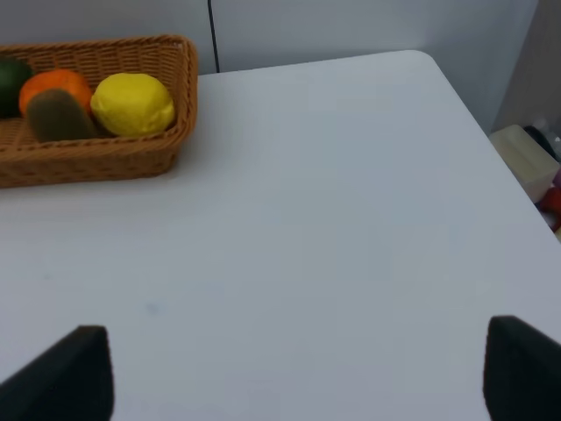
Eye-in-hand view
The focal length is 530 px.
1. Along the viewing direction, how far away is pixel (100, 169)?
52.5 centimetres
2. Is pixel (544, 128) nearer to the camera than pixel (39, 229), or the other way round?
pixel (39, 229)
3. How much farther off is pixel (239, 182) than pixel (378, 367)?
14.4 centimetres
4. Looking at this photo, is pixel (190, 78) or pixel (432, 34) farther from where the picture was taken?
pixel (432, 34)
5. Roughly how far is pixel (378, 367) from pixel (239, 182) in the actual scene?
23.6 centimetres
